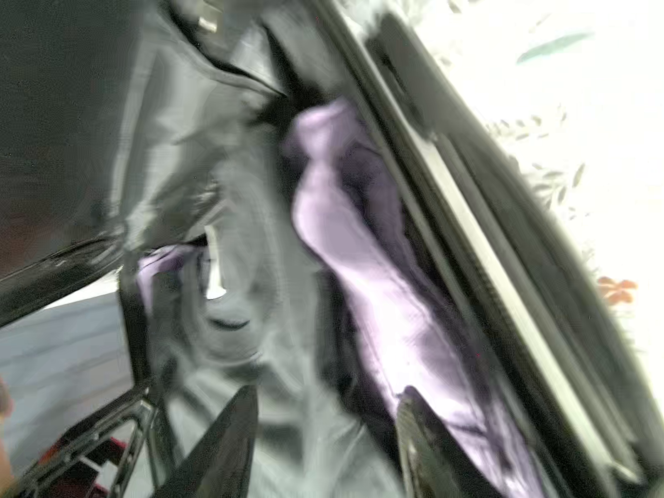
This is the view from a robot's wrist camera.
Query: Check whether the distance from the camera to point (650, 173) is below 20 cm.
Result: Yes
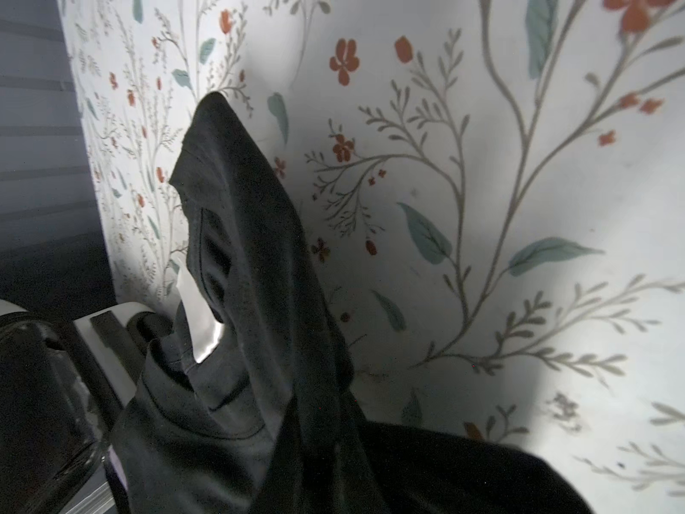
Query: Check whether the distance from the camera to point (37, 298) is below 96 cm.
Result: Yes
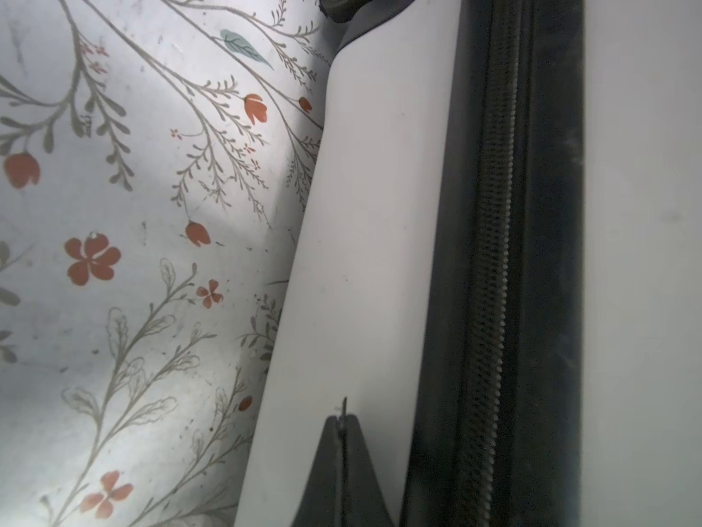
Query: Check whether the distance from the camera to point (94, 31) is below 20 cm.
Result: Yes
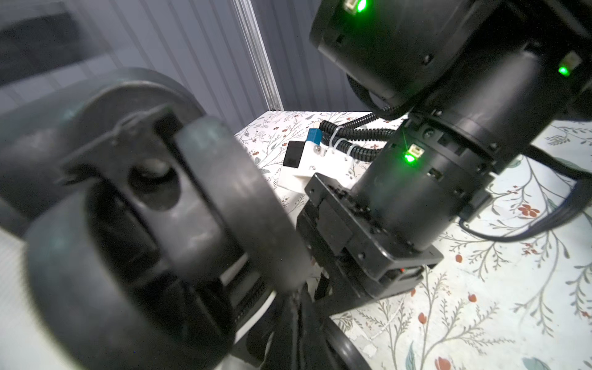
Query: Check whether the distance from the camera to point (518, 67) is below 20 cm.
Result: Yes
